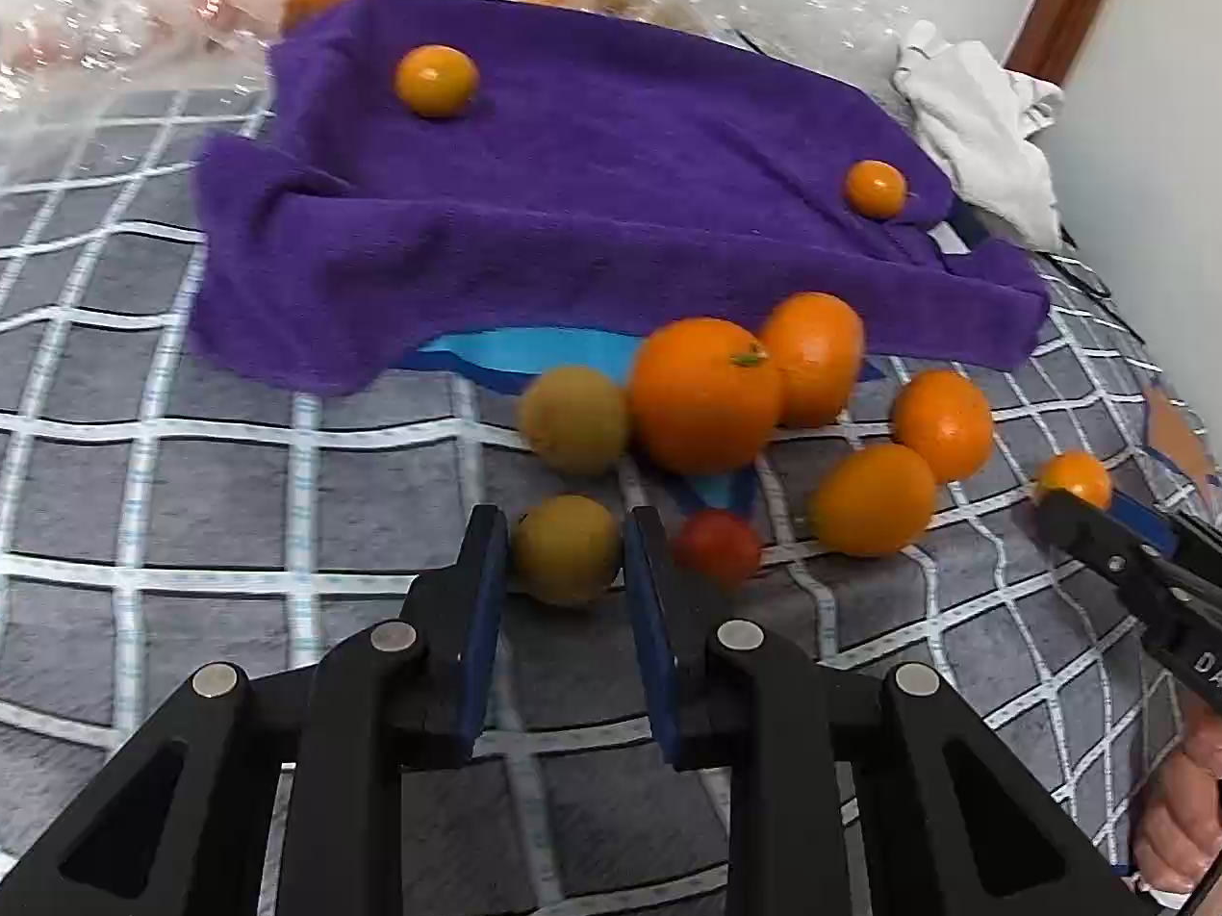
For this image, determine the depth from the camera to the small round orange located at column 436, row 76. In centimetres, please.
Approx. 21.8 cm.

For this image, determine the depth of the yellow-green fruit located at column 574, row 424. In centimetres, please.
Approx. 13.7 cm.

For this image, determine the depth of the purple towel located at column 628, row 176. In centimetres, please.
Approx. 23.9 cm.

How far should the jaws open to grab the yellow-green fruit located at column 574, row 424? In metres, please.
Approx. 0.027 m.

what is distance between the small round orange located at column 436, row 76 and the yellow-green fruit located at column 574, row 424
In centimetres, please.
Approx. 16.6 cm.

